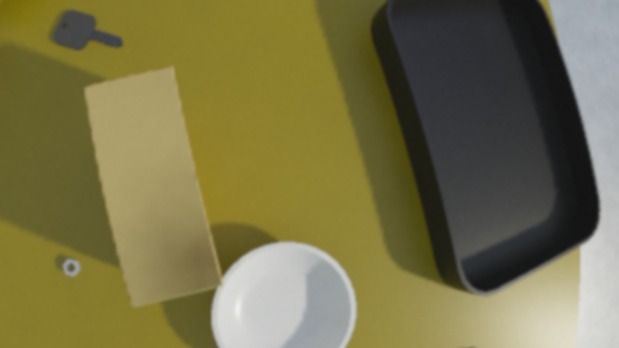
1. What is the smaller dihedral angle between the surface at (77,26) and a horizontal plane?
Approximately 0 deg
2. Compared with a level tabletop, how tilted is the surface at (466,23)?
Approximately 0 deg
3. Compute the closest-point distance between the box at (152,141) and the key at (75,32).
Approximately 5.2 centimetres
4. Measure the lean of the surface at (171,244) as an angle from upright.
Approximately 90 deg
